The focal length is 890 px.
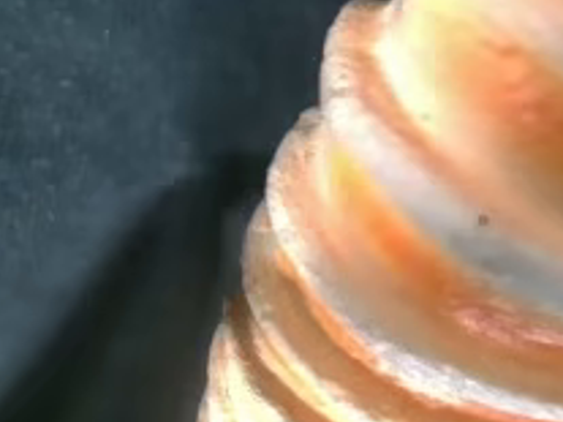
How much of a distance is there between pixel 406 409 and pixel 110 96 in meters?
0.054

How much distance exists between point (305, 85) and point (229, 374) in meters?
0.035

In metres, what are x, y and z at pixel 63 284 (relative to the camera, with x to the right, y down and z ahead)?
(-0.034, 0.012, 0.150)

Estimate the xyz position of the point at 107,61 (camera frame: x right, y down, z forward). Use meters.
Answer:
(-0.020, -0.017, 0.110)

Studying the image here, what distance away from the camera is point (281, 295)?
95 mm

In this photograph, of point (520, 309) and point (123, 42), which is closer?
point (520, 309)

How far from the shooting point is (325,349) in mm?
92

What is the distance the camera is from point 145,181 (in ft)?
0.411

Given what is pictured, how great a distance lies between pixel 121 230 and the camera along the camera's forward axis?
0.135 m

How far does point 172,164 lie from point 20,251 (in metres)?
0.037

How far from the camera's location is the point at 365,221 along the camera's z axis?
0.269 feet

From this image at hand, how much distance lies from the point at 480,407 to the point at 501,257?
0.018 metres

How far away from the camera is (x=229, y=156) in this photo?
11.8 centimetres

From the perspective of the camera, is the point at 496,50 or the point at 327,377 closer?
the point at 496,50

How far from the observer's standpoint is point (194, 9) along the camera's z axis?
101 millimetres

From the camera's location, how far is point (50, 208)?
13.4 cm

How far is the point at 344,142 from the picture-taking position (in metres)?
0.081

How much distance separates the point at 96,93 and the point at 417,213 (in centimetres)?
5.2

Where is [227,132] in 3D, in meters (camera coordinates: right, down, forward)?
(-0.006, -0.010, 0.114)
